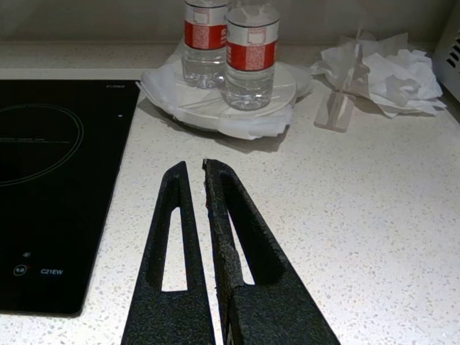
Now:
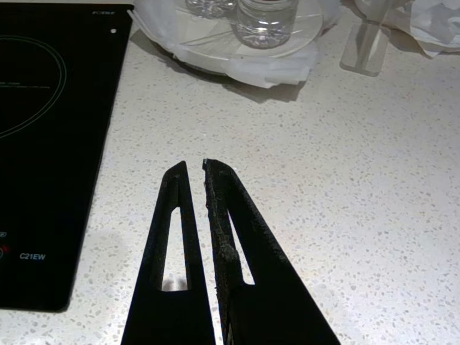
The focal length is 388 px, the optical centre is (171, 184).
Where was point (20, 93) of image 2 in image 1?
[44, 147]
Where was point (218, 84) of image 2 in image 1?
[211, 139]
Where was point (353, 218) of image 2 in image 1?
[327, 241]
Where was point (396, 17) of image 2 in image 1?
[357, 86]
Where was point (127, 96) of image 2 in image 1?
[134, 149]
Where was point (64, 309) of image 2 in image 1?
[78, 314]
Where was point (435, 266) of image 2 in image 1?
[400, 279]
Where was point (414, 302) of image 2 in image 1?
[382, 308]
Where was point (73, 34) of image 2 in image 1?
[90, 102]
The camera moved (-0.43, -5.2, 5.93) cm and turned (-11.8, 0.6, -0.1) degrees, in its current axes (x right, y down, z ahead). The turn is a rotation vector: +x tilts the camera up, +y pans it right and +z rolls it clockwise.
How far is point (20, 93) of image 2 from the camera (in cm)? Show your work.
In image 1: (44, 147)
Lens distortion: small
Corrected for the turn = (44, 147) rotated by (11.8, -0.6, 0.1) degrees = (34, 63)
Shift in y = 63 - 93 = -30 px
Pixels from centre = 63 - 184 = -121 px
Depth = (focal length · move down - pixels from centre · move ahead) / shift = (388 · (-5.2) - (-121) · 5.93) / (-30) = (-2017.6 - (-717.53)) / (-30) = -1300.07 / (-30) = 43.3 cm
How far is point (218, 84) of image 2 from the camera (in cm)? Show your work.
In image 1: (211, 139)
Lens distortion: small
Corrected for the turn = (211, 139) rotated by (11.8, -0.6, 0.1) degrees = (209, 55)
Shift in y = 55 - 84 = -29 px
Pixels from centre = 55 - 184 = -129 px
Depth = (focal length · move down - pixels from centre · move ahead) / shift = (388 · (-5.2) - (-129) · 5.93) / (-29) = (-2017.6 - (-764.97)) / (-29) = -1252.63 / (-29) = 43.2 cm
